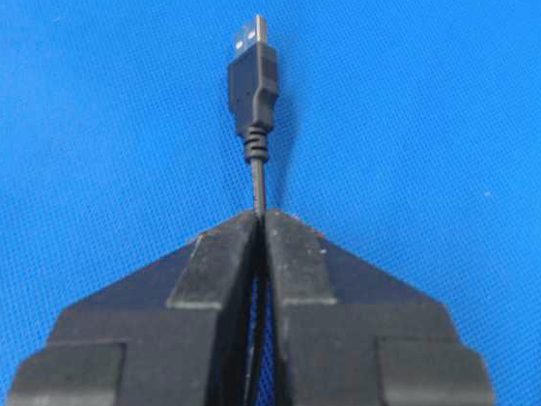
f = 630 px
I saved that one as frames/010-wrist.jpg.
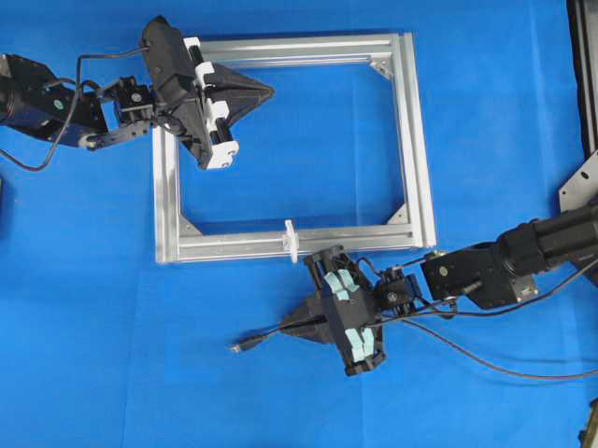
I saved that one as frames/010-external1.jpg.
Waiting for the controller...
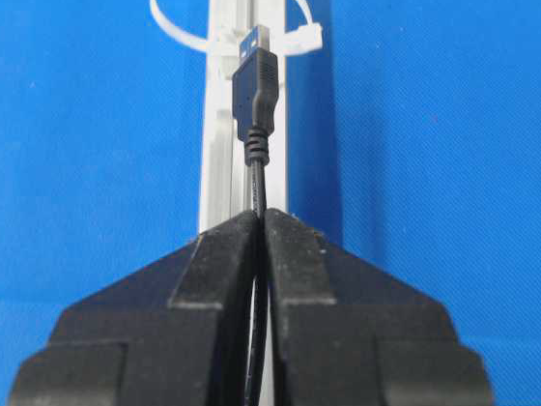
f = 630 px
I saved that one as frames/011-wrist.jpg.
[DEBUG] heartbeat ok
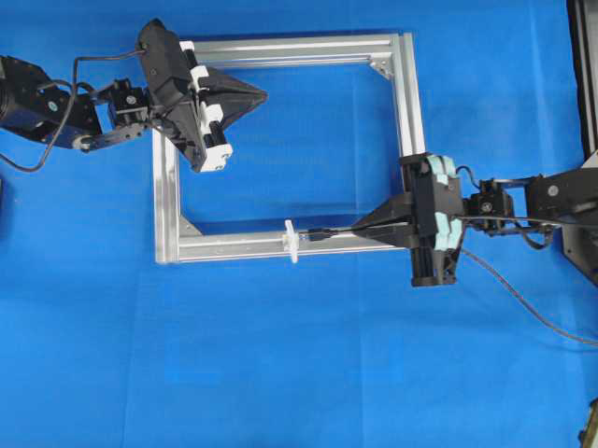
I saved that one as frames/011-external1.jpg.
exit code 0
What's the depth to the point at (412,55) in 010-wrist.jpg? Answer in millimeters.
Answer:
Estimated at 183 mm.
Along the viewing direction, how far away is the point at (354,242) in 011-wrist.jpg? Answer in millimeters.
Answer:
It's 235 mm away.
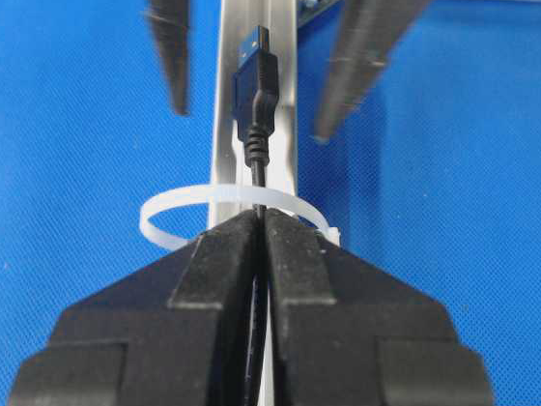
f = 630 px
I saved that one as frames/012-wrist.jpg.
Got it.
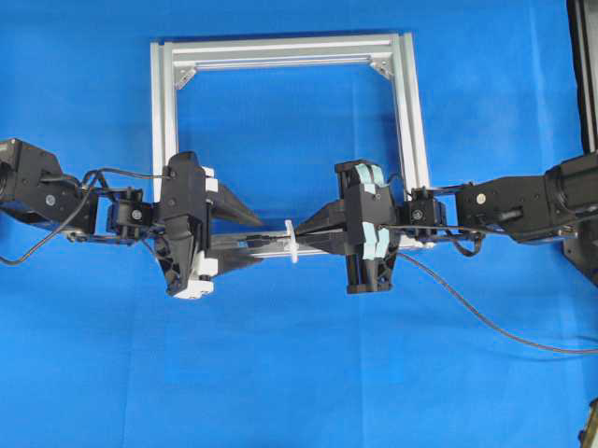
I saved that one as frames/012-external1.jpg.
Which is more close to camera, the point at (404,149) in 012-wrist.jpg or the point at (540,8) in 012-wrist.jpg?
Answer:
The point at (404,149) in 012-wrist.jpg is the nearer one.
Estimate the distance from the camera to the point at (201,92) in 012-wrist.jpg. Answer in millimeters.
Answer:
It's roughly 263 mm from the lens.
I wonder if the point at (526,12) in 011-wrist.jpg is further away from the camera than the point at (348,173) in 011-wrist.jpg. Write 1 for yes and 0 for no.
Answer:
1
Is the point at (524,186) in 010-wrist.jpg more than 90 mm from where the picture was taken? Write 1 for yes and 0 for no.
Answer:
1
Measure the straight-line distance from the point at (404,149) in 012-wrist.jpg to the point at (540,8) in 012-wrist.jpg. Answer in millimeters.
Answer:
Estimated: 107 mm.
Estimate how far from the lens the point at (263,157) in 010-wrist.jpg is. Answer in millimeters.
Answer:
About 163 mm.
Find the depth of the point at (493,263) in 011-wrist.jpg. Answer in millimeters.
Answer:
It's 233 mm away.
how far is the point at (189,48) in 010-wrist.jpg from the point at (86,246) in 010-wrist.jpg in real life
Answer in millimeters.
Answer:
It comes to 64 mm.
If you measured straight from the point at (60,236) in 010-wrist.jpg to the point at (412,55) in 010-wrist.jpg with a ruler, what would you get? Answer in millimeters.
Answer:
I get 110 mm.
